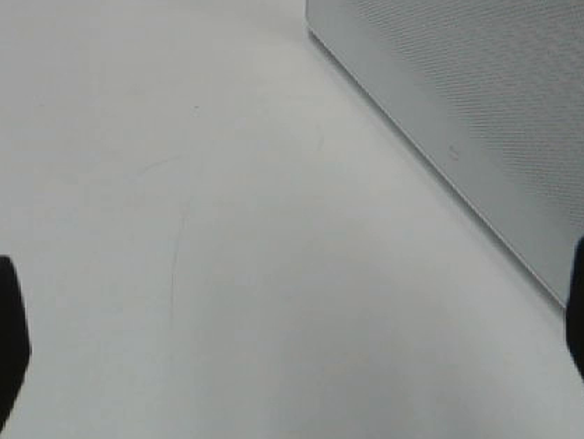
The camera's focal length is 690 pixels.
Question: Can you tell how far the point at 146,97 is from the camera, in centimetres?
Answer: 50.1 centimetres

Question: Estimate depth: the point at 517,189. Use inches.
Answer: 15.3 inches

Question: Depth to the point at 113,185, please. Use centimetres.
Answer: 45.4 centimetres

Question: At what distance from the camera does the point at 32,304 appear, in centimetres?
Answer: 40.5 centimetres

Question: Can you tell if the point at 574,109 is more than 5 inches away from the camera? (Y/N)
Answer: Y

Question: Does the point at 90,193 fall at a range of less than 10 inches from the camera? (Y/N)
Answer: N

